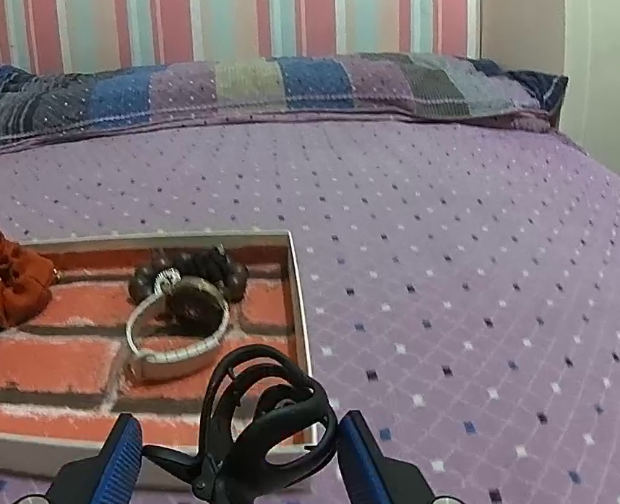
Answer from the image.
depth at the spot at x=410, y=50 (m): 1.60
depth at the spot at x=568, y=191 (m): 0.66
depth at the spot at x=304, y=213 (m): 0.51
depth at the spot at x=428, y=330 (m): 0.32
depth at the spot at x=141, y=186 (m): 0.60
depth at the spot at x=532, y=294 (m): 0.37
